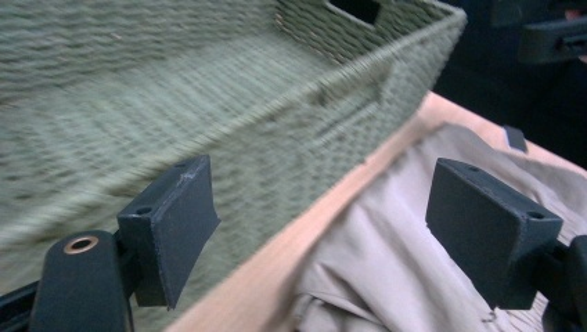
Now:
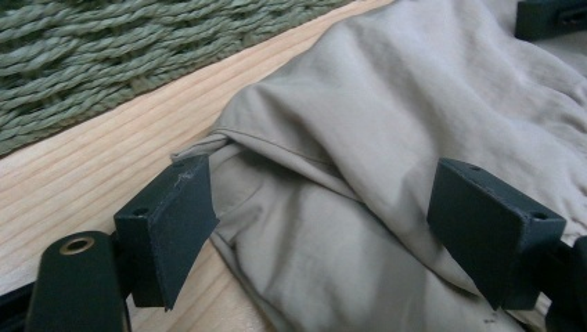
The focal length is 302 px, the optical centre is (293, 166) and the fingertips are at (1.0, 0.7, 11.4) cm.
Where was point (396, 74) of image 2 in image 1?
[392, 238]
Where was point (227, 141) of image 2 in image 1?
[312, 298]
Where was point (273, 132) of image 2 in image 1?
[332, 287]
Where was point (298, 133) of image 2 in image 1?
[345, 287]
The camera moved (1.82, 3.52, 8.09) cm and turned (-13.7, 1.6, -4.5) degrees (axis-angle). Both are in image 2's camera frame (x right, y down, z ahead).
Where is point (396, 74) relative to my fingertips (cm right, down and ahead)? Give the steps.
In image 1: (392, 238)
Lens distortion: small
Without the rotation = (392, 238) rotated by (13.7, -1.6, 4.5) degrees = (377, 171)
Disparity in y = 171 - 74 = 97 px
Pixels from centre = 171 - 166 = 5 px
Depth = (focal length · move down - pixels from centre · move ahead) / disparity = (302 · 3.52 - 5 · 8.09) / 97 = (1063.04 - 40.45) / 97 = 1022.59 / 97 = 10.5 cm
Right of the camera = (x - centre x) · depth / focal length = (396 - 293) · 10.5 / 302 = 3.6 cm
Down from the camera = (y - centre y) · depth / focal length = (74 - 166) · 10.5 / 302 = -3.2 cm
From the fingertips = (right, down, depth) - fingertips = (3.6, -3.2, 10.5) - (1.0, 0.7, 11.4) = (2.6, -3.9, -0.9) cm
Between the fingers? no
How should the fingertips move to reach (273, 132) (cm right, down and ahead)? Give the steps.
In image 1: (332, 287)
Lens distortion: small
Without the rotation = (332, 287) rotated by (13.7, -1.6, 4.5) degrees = (315, 211)
Disparity in y = 211 - 132 = 79 px
Pixels from centre = 211 - 166 = 45 px
Depth = (focal length · move down - pixels from centre · move ahead) / disparity = (302 · 3.52 - 45 · 8.09) / 79 = (1063.04 - 364.05) / 79 = 698.99 / 79 = 8.8 cm
Right of the camera = (x - centre x) · depth / focal length = (273 - 293) · 8.8 / 302 = -0.6 cm
Down from the camera = (y - centre y) · depth / focal length = (132 - 166) · 8.8 / 302 = -1.0 cm
From the fingertips = (right, down, depth) - fingertips = (-0.6, -1.0, 8.8) - (1.0, 0.7, 11.4) = (-1.6, -1.7, -2.6) cm
Between the fingers? no
